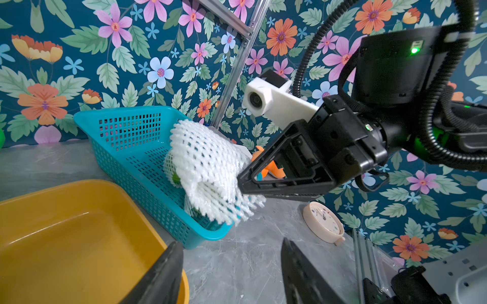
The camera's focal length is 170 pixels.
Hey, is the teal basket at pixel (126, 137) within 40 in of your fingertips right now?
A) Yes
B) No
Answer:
A) Yes
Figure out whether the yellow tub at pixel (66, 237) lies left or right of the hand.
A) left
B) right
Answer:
A) left
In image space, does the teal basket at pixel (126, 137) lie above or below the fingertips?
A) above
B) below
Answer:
A) above
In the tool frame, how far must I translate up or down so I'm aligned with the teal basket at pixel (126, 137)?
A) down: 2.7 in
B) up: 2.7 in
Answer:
A) down: 2.7 in
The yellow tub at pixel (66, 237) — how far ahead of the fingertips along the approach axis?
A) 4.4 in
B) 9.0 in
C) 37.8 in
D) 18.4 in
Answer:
A) 4.4 in
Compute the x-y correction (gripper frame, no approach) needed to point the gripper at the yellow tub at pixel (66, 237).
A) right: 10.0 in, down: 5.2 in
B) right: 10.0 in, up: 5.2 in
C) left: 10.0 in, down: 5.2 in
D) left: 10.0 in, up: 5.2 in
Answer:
C) left: 10.0 in, down: 5.2 in
